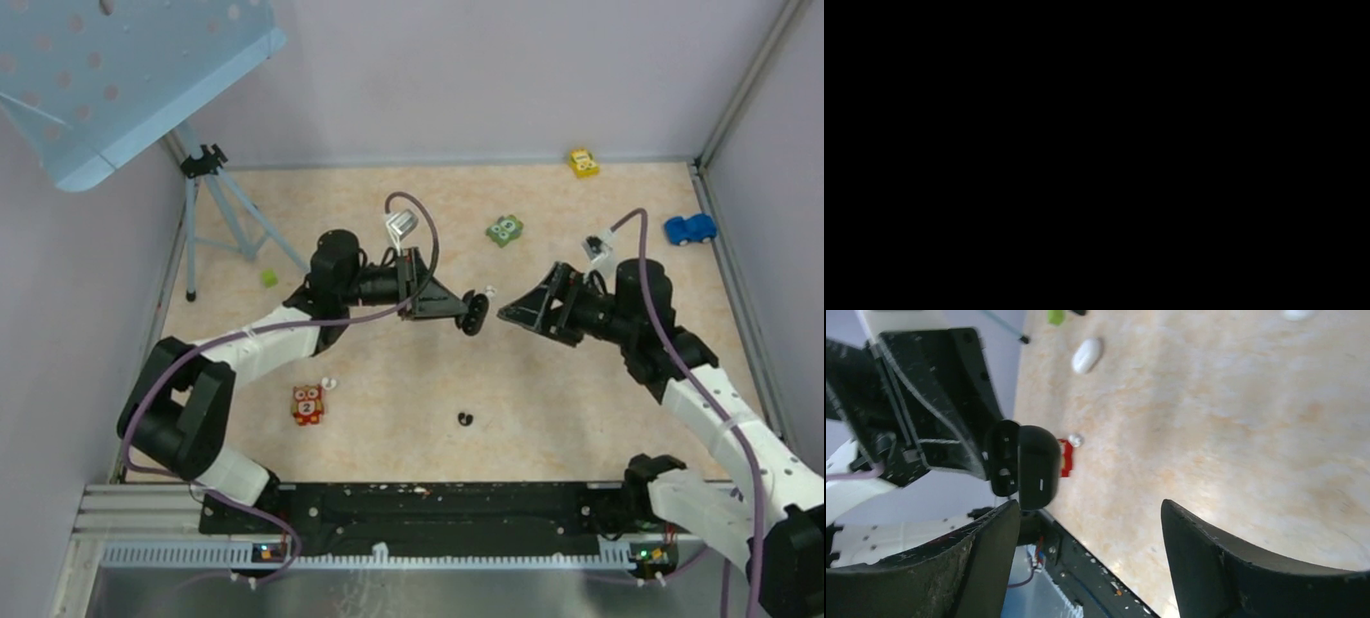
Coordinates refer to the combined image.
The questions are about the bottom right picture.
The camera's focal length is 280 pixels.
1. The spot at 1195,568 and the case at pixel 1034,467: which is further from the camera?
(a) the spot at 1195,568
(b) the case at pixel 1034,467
b
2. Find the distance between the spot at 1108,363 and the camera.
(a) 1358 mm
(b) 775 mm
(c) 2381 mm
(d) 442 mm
d
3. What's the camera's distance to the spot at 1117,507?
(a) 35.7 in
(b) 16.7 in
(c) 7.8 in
b
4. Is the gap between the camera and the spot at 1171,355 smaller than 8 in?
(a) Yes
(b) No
b
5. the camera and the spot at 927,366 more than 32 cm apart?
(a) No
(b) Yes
a
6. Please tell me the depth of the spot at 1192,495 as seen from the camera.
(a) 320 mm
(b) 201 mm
a
